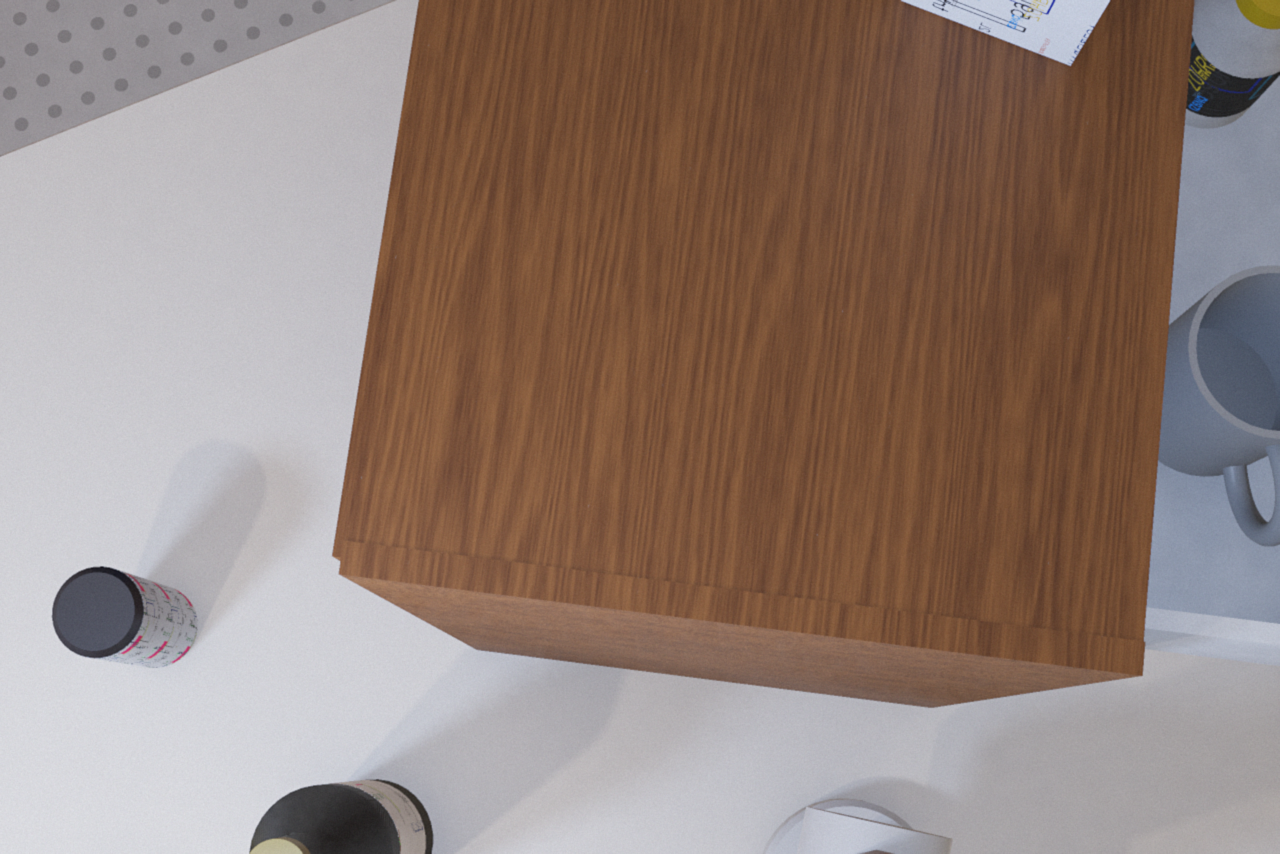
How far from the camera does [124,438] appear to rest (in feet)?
3.955

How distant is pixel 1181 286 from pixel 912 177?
18.3cm

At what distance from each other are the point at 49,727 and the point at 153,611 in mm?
158

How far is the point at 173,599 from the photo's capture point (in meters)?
1.135

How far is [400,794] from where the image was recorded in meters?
1.112

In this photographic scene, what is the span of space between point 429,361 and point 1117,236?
0.262 metres

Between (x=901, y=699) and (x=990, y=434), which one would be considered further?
(x=901, y=699)

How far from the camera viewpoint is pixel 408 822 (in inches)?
41.93

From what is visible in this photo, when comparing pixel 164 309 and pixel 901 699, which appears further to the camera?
pixel 164 309

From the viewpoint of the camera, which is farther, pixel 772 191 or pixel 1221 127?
pixel 1221 127

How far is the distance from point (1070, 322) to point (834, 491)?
0.109 metres

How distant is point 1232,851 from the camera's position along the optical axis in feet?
3.782

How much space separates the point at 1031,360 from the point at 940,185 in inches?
2.94

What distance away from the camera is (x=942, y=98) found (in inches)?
27.51

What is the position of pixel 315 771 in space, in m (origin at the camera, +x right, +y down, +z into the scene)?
(-0.206, 0.219, 1.167)

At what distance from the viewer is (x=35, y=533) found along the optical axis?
1195 millimetres

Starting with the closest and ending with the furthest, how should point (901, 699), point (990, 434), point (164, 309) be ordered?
point (990, 434), point (901, 699), point (164, 309)

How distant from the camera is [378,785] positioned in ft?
3.577

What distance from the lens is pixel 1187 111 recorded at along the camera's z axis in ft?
2.663

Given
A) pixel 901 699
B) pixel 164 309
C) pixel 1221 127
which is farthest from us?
pixel 164 309

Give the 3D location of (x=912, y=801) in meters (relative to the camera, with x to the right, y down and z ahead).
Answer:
(0.172, 0.237, 1.160)

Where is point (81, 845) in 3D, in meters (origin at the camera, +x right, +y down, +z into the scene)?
(-0.353, 0.265, 1.160)

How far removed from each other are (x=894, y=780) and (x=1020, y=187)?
566 millimetres
